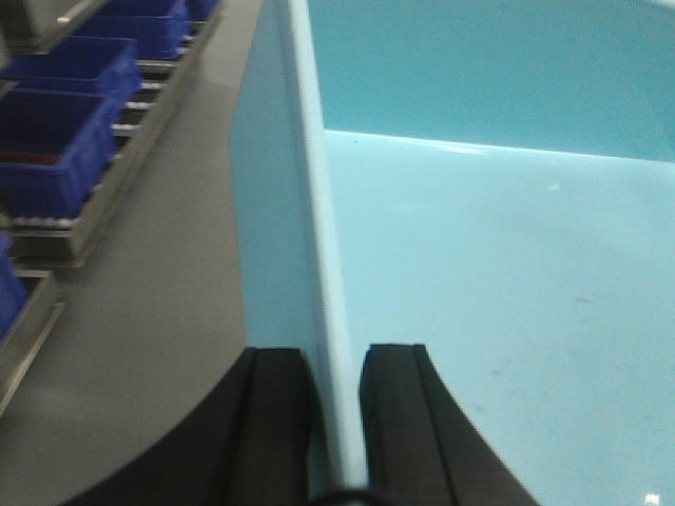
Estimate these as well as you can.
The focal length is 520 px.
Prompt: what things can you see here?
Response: a pale blue bin, dark blue crates, metal roller conveyors, black gripper fingers, grey floor

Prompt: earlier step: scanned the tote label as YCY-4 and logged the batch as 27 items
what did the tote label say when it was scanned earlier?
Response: YCY-4

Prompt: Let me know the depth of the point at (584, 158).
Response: 28.5 cm.

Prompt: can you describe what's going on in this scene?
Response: a black two-fingered gripper is positioned over the edge of a pale blue bin, with one finger on each side of its wall. the bin looks empty apart from a few faint spots. off to the left, past a grey floor, there are dark blue crates on metal roller conveyors.

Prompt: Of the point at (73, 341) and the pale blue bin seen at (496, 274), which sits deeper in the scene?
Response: The point at (73, 341).

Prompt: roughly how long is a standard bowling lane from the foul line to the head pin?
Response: it's about 60 feet, or a little over 18 metres.

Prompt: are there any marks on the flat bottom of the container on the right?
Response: a few small faint spots

